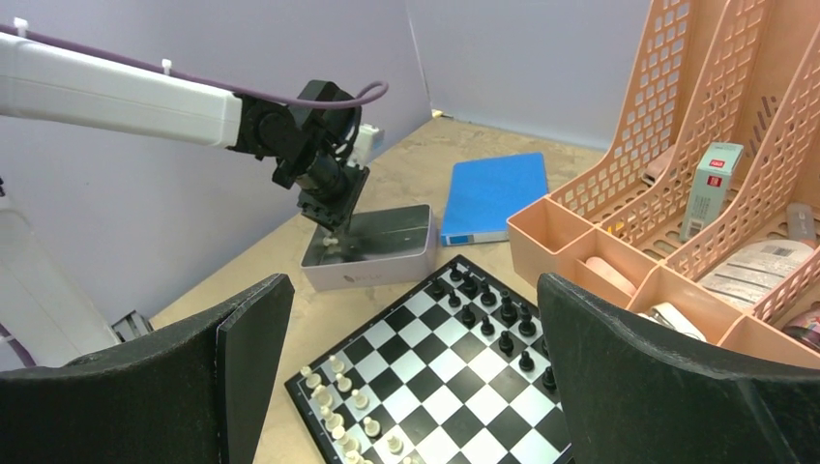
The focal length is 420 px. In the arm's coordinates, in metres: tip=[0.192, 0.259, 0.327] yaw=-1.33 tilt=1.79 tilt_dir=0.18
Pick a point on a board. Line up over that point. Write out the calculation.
Board: at (471, 410)
Spot straight below the gripper: below the picture
Gap right in the picture ≈ -0.020 m
Gap up in the picture ≈ 0.114 m
Picture right, in the arm's axes = (cos(yaw), sin(yaw)) = (cos(-1.33), sin(-1.33)) = (0.238, -0.971)
Picture up, in the arm's axes = (-sin(yaw), cos(yaw)) = (0.971, 0.238)
Move = gap right × picture right + gap up × picture up = -0.020 × (0.238, -0.971) + 0.114 × (0.971, 0.238) = (0.106, 0.047) m
Target = tip + move = (0.192, 0.259) + (0.106, 0.047) = (0.298, 0.306) m
Length of the move = √(0.106² + 0.047²) = 0.116 m
Lined up before the move (within 0.02 m)? 0.116 ≥ 0.02, so no
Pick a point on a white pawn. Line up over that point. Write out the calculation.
White pawn: at (342, 382)
Spot straight below the gripper: below the picture
Gap right in the picture ≈ -0.162 m
Gap up in the picture ≈ 0.163 m
Picture right, in the arm's axes = (cos(yaw), sin(yaw)) = (cos(-1.33), sin(-1.33)) = (0.238, -0.971)
Picture up, in the arm's axes = (-sin(yaw), cos(yaw)) = (0.971, 0.238)
Move = gap right × picture right + gap up × picture up = -0.162 × (0.238, -0.971) + 0.163 × (0.971, 0.238) = (0.120, 0.196) m
Target = tip + move = (0.192, 0.259) + (0.120, 0.196) = (0.312, 0.455) m
Length of the move = √(0.120² + 0.196²) = 0.230 m
Lined up before the move (within 0.02 m)? 0.230 ≥ 0.02, so no
